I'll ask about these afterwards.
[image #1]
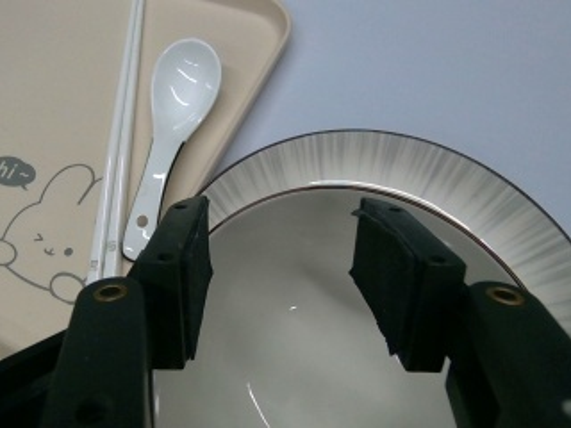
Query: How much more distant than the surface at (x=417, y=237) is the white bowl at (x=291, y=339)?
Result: 9.3 cm
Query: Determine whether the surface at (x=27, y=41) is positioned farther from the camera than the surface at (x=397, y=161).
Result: Yes
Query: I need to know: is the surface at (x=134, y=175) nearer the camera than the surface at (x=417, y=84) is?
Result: Yes
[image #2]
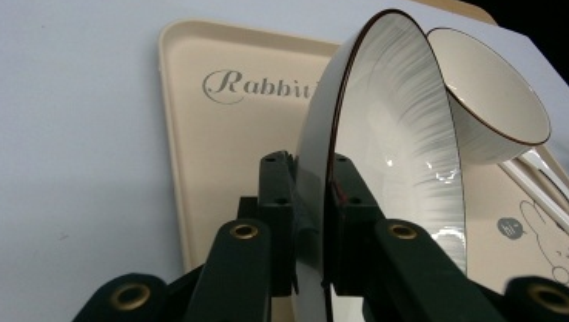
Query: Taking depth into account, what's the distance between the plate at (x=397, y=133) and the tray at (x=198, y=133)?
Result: 11.7 cm
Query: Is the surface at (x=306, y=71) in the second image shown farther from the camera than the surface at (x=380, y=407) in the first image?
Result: Yes
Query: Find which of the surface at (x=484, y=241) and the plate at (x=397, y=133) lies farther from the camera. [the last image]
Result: The surface at (x=484, y=241)
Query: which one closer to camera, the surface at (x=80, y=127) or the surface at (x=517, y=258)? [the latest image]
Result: The surface at (x=80, y=127)
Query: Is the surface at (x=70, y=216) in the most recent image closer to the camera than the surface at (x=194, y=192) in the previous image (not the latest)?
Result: Yes
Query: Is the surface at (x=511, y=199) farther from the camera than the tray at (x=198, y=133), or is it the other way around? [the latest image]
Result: The surface at (x=511, y=199)
